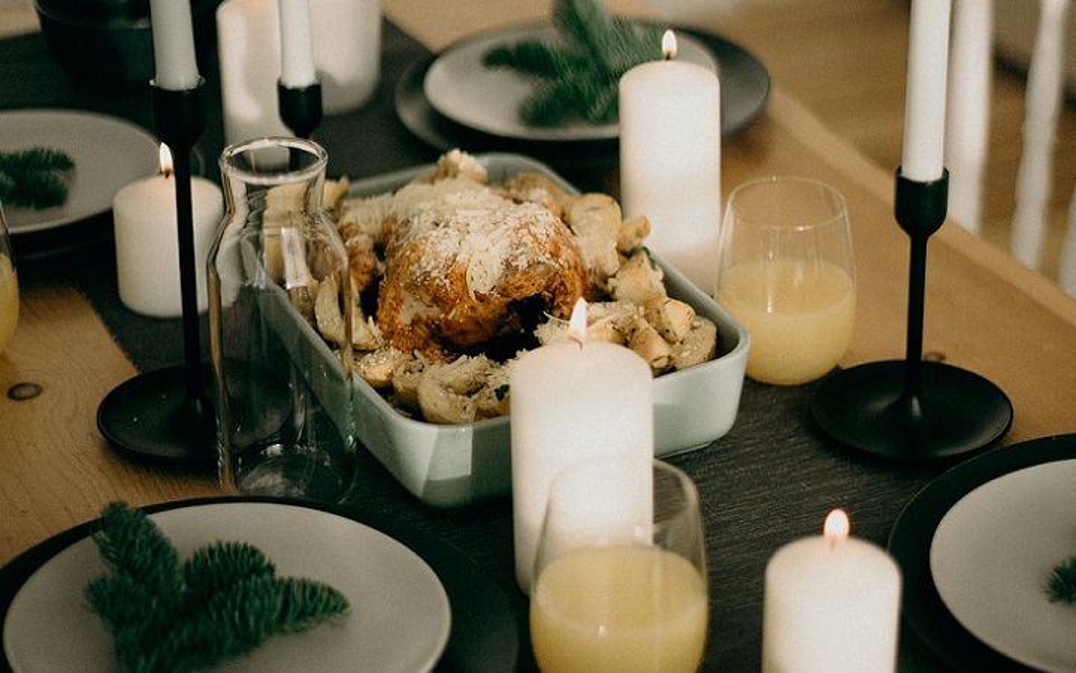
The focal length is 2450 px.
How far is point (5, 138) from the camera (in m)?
1.726
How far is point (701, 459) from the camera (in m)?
1.340
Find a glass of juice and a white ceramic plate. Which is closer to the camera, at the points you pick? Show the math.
Glass of juice: at (788, 275), depth ≈ 140.5 cm
White ceramic plate: at (510, 88), depth ≈ 176.4 cm
Compare the depths: 140.5 < 176.4
Answer: glass of juice
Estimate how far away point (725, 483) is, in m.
1.319
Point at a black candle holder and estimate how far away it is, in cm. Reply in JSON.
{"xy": [172, 389], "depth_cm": 141.2}
